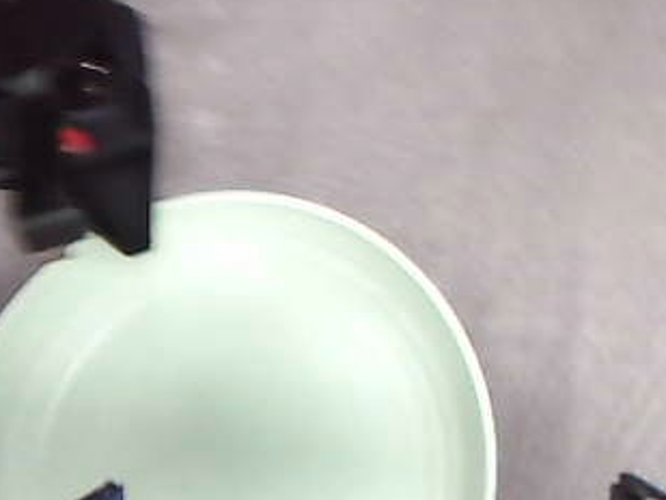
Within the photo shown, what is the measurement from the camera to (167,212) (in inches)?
14.58

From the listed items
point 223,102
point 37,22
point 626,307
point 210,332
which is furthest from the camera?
point 223,102

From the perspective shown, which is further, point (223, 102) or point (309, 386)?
point (223, 102)

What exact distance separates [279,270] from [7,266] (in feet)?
0.43

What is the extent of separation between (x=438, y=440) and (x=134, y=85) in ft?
0.51

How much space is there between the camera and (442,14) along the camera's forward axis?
382 millimetres

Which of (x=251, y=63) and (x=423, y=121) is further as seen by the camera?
(x=251, y=63)

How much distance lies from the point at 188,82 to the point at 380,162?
9.3 cm

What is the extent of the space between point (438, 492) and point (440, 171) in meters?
0.12

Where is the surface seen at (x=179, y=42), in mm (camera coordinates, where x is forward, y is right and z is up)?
(418, -63, 86)

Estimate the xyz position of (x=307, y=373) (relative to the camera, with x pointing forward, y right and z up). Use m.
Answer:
(0.354, -0.009, -0.045)

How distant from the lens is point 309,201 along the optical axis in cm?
38.0

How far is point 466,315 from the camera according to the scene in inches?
13.73

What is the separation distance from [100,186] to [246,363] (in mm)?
85

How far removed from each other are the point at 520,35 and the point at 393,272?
106 millimetres

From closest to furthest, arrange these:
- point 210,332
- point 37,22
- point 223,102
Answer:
point 37,22 → point 210,332 → point 223,102

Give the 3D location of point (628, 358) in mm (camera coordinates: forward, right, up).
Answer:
(328, 101, -37)

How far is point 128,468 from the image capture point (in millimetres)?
366

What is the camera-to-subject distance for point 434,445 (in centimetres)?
33.2

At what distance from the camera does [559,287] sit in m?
0.34

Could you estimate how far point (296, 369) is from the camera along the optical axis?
355mm

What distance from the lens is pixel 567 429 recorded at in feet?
1.08

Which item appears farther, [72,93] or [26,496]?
[26,496]
